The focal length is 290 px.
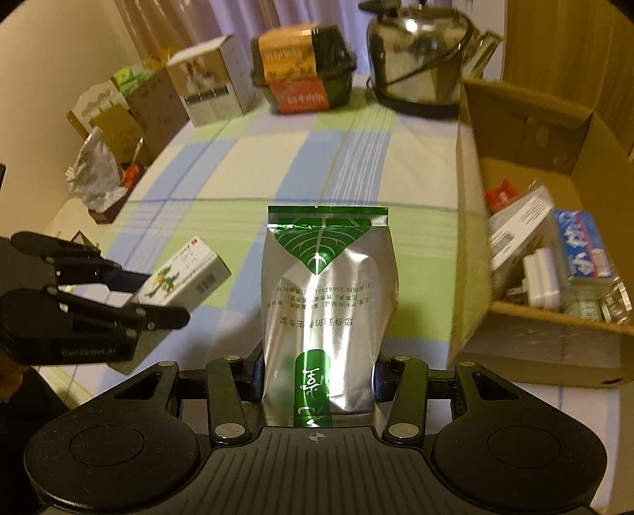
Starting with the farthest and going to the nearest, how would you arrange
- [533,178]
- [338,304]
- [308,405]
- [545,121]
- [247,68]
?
[247,68]
[533,178]
[545,121]
[338,304]
[308,405]

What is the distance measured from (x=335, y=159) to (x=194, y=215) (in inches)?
9.30

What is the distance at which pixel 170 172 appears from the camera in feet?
1.71

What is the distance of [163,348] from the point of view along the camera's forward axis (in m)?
0.31

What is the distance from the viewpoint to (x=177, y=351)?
30.3 cm

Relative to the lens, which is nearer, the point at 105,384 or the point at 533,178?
the point at 105,384

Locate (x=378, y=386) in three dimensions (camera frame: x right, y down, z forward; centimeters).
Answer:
(2.2, 4.0, 9.8)

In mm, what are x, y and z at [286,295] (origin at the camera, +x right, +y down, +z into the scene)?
(-13, 10, 130)

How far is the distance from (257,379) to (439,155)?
42.3 centimetres

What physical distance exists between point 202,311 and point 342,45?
19.57 inches

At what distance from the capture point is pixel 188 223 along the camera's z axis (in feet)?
1.38

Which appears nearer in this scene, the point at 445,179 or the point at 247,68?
the point at 445,179

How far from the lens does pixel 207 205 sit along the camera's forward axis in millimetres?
436

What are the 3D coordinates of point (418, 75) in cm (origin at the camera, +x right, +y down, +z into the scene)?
(16.9, -32.9, 38.7)

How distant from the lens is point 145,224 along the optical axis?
1.466 ft

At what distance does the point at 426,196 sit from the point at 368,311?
0.29 m

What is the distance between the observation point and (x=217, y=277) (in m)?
0.22

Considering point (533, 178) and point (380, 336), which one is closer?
point (380, 336)

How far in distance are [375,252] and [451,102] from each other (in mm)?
450

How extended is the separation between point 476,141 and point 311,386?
42.3cm

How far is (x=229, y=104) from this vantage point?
21.80 inches

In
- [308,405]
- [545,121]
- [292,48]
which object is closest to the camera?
[308,405]

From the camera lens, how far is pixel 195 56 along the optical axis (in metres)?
0.44
